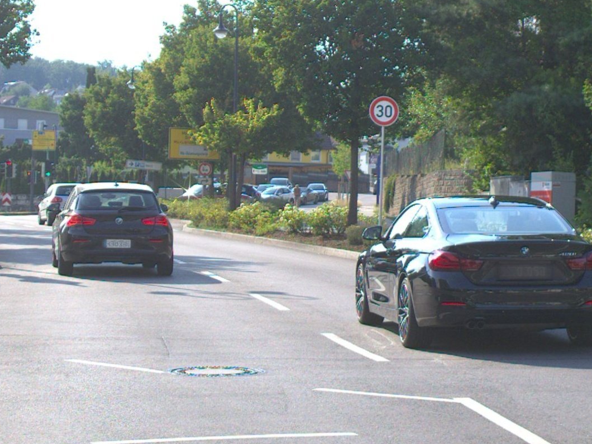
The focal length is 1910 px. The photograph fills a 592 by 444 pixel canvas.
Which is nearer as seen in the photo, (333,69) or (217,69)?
(333,69)

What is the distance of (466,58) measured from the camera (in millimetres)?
40837

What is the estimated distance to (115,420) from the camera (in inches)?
466

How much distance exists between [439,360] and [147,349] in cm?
257

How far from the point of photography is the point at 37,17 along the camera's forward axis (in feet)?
147

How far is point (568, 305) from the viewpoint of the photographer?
16.4 meters

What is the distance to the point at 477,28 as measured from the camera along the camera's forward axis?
4184 cm

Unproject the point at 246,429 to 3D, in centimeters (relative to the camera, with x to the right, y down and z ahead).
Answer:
(-30, 123, 1143)

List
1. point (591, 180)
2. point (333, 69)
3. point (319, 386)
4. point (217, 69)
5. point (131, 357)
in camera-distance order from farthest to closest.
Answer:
point (217, 69), point (333, 69), point (591, 180), point (131, 357), point (319, 386)

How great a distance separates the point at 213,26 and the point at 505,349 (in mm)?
59644

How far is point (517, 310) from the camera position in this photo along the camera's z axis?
53.7 ft

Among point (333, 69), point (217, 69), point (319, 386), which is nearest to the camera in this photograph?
point (319, 386)

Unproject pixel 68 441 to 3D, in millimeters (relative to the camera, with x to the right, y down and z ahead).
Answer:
(-1306, 1249, 10986)

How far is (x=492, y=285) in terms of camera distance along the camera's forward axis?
53.6ft

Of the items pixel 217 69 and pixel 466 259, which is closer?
pixel 466 259

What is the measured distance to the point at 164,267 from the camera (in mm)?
31988

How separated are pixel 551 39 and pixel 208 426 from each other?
2995 centimetres

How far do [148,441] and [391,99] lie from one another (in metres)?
27.8

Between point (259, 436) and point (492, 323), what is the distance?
542cm

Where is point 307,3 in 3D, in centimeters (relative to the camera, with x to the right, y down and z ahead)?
(25, -471, 4137)

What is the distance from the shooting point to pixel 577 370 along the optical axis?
15568 mm

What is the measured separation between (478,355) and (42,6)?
1145 inches

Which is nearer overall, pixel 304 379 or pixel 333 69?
pixel 304 379
